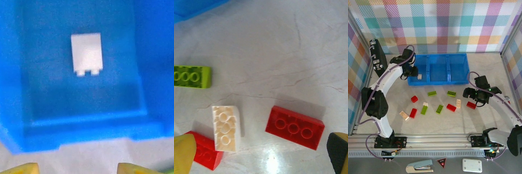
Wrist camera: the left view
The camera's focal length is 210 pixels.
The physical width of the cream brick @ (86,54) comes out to 3.2 centimeters.
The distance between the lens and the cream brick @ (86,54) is 22.6 centimeters.
